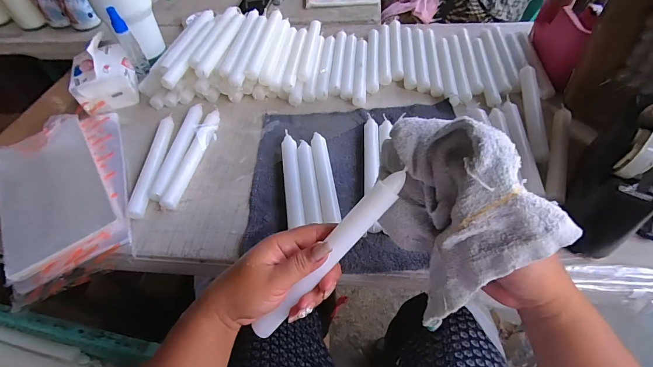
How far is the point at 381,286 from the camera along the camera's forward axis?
1107mm

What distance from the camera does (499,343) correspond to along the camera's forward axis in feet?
1.52

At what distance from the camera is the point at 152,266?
0.43m

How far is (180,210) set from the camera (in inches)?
17.75

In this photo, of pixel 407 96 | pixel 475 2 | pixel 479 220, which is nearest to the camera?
pixel 479 220

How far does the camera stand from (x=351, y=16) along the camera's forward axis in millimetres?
784

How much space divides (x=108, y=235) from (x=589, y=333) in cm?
50.5

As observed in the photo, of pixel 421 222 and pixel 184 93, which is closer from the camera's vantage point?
pixel 421 222

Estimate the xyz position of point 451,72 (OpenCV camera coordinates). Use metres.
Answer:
(0.226, -0.200, 0.594)

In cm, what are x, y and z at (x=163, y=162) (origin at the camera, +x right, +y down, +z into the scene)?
(-24.3, -3.2, 49.1)

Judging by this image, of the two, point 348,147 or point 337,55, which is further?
point 337,55

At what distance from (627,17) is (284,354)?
66.8 centimetres

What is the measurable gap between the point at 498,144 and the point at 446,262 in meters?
0.11

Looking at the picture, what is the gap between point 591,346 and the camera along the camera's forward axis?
237 millimetres

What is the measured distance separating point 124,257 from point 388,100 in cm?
46.6

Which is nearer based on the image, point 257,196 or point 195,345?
point 195,345

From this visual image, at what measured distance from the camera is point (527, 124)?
50.5cm

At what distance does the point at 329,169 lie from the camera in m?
0.47

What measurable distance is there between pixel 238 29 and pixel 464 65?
42.8 cm

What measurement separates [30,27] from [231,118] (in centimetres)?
66.6

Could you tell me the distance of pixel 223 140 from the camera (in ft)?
1.77

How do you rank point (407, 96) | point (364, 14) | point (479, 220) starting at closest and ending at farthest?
1. point (479, 220)
2. point (407, 96)
3. point (364, 14)

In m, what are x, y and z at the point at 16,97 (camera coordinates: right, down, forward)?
(-1.115, -0.310, 1.185)
